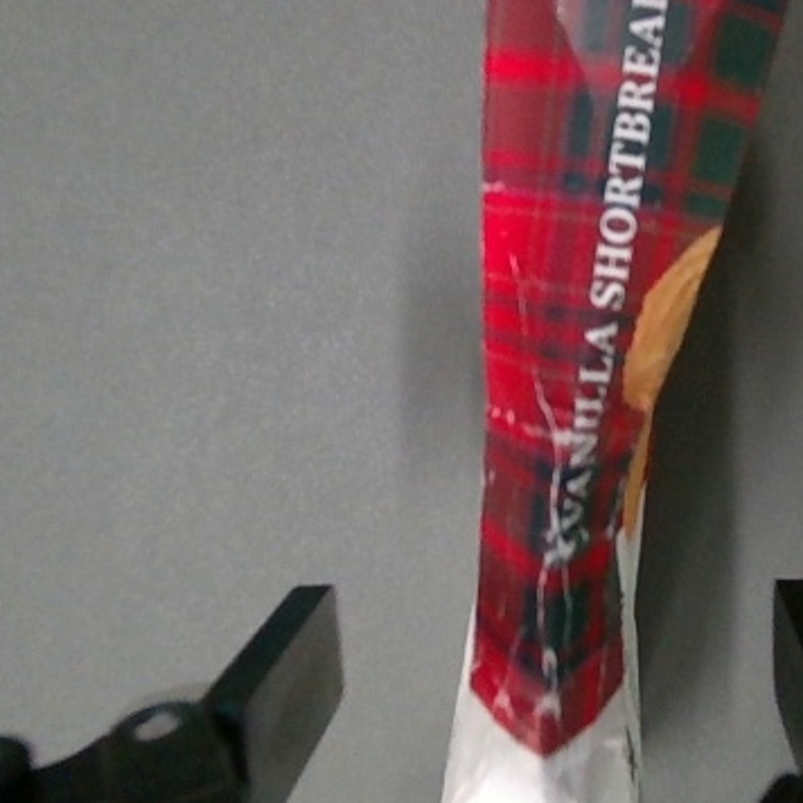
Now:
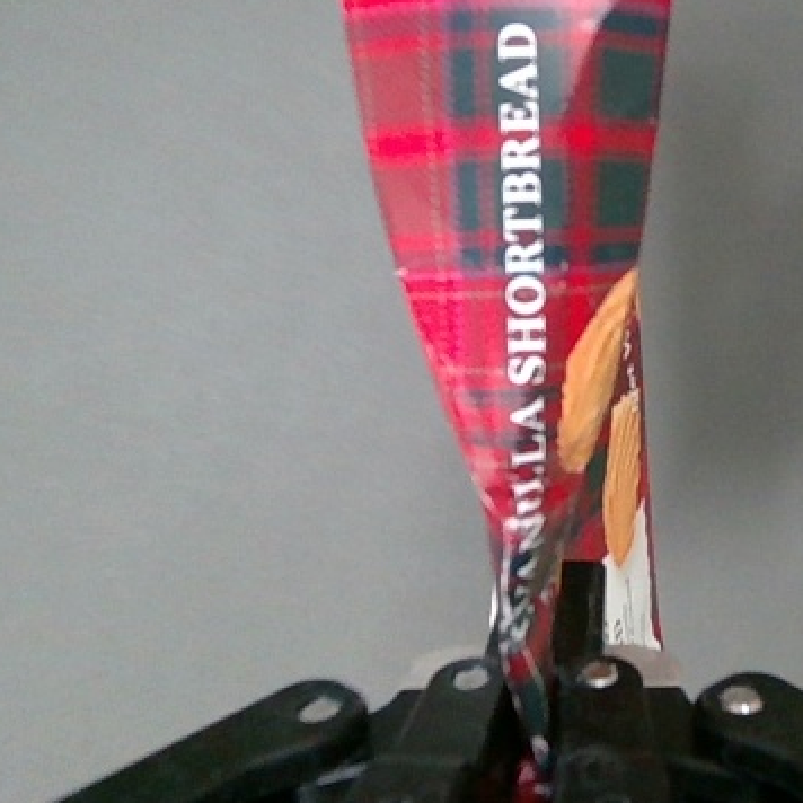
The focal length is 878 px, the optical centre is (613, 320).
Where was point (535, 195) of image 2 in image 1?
moved
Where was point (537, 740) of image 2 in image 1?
on the gripper
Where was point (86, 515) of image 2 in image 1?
out of view
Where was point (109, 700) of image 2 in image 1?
out of view
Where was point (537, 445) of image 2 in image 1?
moved
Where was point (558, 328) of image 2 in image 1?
moved
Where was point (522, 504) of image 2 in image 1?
moved
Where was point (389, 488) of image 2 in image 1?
out of view
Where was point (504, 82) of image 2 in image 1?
moved
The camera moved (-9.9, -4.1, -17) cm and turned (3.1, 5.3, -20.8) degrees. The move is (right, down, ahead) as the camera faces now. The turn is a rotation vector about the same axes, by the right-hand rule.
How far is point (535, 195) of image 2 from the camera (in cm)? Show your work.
In image 1: it moved, so can't triangulate
Depth by eye ≈ 10.9 cm
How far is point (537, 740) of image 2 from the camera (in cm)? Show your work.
In image 1: it moves with the camera, so can't triangulate
Depth by eye ≈ 11.8 cm
